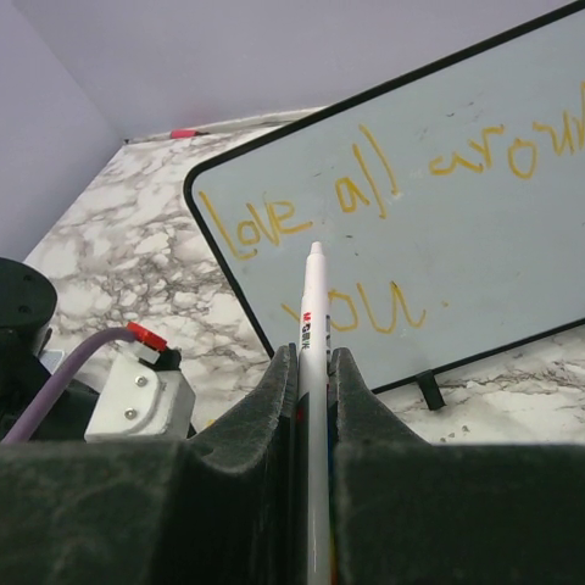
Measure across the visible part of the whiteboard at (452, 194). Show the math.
True span ≈ 20.6 cm
Edge pixels: (402, 77), (516, 344)
Apparent span = √((516 - 402)² + (344 - 77)²) = 290 px
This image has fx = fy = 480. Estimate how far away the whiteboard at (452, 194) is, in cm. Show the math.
Distance = focal length × true span / apparent span = 480 × 20.6 / 290 = 34.1 cm
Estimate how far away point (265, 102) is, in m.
0.774
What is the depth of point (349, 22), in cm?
62.4
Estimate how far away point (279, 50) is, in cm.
69.0
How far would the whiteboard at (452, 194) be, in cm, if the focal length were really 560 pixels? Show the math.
Distance = focal length × true span / apparent span = 560 × 20.6 / 290 = 39.8 cm
